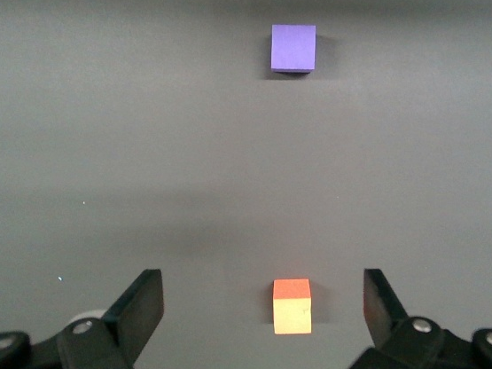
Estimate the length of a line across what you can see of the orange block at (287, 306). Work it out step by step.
Physical span ≈ 5.9 cm
Edges: (273, 306), (310, 306)
Span in pixels = 310 − 273 = 37 px
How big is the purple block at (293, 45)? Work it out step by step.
Physical span ≈ 6.4 cm
Edges: (293, 25), (293, 72)
Span in pixels = 72 − 25 = 47 px
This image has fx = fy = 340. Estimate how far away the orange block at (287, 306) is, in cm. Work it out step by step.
Depth = focal length × physical span / span in pixels = 340 × 5.9 / 37 = 54.2 cm
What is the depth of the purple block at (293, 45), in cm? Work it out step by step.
Depth = focal length × physical span / span in pixels = 340 × 6.4 / 47 = 46.3 cm
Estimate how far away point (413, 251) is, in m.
0.590
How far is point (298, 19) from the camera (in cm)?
52.9
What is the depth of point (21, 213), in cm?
58.8
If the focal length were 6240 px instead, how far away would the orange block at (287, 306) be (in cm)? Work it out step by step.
Depth = focal length × physical span / span in pixels = 6240 × 5.9 / 37 = 995.0 cm
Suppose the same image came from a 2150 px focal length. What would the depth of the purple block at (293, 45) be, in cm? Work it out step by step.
Depth = focal length × physical span / span in pixels = 2150 × 6.4 / 47 = 292.8 cm
